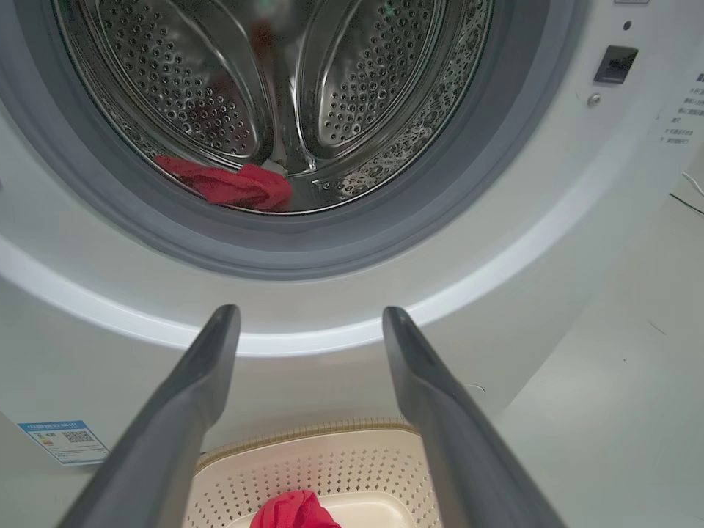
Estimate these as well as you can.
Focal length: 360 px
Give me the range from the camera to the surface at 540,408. The surface at 540,408 is at a depth of 56.5 cm.
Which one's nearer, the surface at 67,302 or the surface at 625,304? Of the two, the surface at 67,302 and the surface at 625,304, the one nearest the camera is the surface at 67,302.
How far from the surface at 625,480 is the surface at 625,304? In the real scene, the surface at 625,304 and the surface at 625,480 are separated by 42.2 cm, point to point.
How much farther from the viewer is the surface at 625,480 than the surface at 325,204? The surface at 625,480 sits deeper in the scene than the surface at 325,204, by 17.6 cm.
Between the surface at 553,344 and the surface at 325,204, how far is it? A straight line from the surface at 325,204 to the surface at 553,344 would be 29.0 cm long.
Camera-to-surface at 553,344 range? Relative to the camera, the surface at 553,344 sits at a depth of 39.9 cm.
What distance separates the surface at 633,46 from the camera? The distance from the camera to the surface at 633,46 is 22.4 cm.
